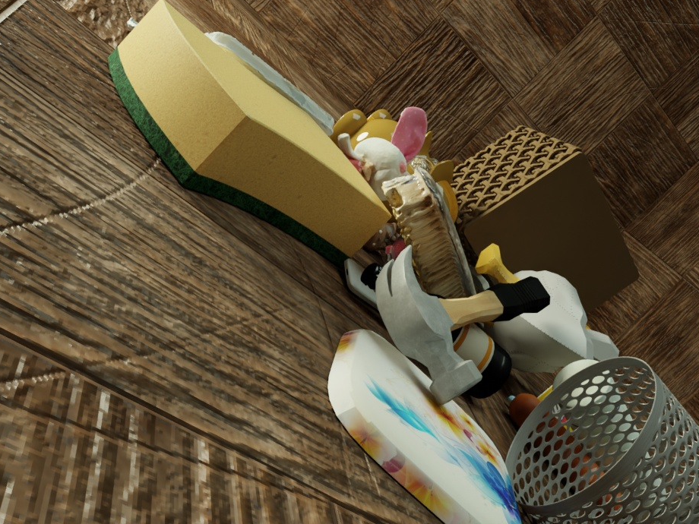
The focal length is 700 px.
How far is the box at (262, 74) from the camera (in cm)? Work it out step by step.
Edges: (213, 31), (333, 127)
Real size across the line of sight ≈ 18.1 cm
Size in the image = √((333 − 213)² + (127 − 31)²) = 154 px
Depth = focal length × real size / size in the image = 700 × 18.1 / 154 = 82.3 cm
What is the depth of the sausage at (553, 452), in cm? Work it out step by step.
Edges: (522, 393), (561, 513)
Real size across the line of sight ≈ 13.9 cm
Size in the image = √((561 − 522)² + (513 − 393)²) = 126 px
Depth = focal length × real size / size in the image = 700 × 13.9 / 126 = 77.2 cm
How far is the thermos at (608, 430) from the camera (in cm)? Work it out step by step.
Edges: (609, 358), (608, 523)
Real size across the line of sight ≈ 18.9 cm
Size in the image = √((609 − 608)² + (523 − 358)²) = 165 px
Depth = focal length × real size / size in the image = 700 × 18.9 / 165 = 80.2 cm
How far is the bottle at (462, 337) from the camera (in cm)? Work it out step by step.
Edges: (373, 262), (499, 390)
Real size across the line of sight ≈ 17.9 cm
Size in the image = √((499 − 373)² + (390 − 262)²) = 180 px
Depth = focal length × real size / size in the image = 700 × 17.9 / 180 = 69.6 cm
